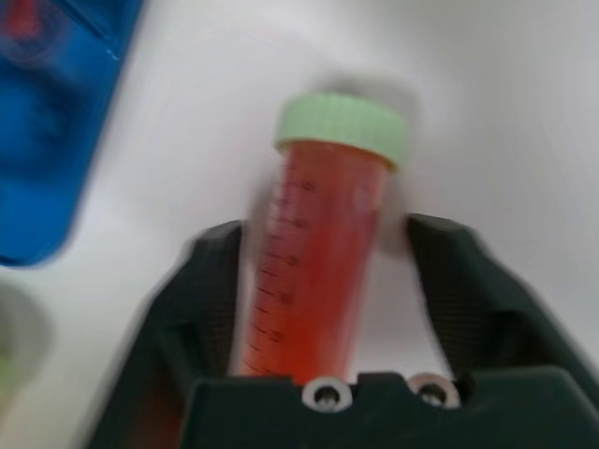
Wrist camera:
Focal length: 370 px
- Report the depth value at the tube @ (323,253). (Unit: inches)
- ~3.5 in
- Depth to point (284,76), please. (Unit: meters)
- ~0.113 m
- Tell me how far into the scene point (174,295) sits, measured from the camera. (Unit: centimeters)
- ~7.2 cm
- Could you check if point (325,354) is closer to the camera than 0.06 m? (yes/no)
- No
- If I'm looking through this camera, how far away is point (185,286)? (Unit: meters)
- ~0.074 m
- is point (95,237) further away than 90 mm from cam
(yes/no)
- Yes
